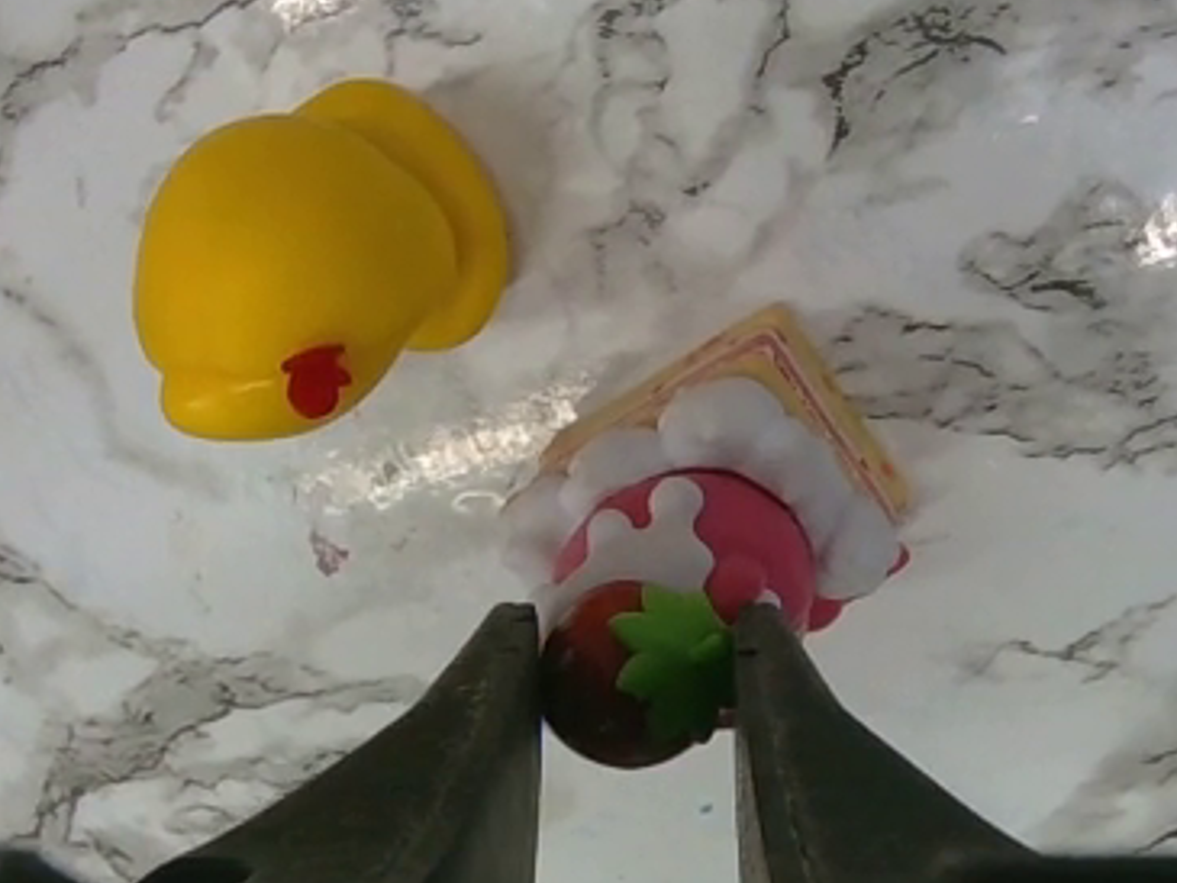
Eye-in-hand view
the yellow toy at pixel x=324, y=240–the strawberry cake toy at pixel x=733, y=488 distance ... 59 mm.
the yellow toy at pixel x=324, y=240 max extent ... 53 mm.
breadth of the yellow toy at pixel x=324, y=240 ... 36 mm.
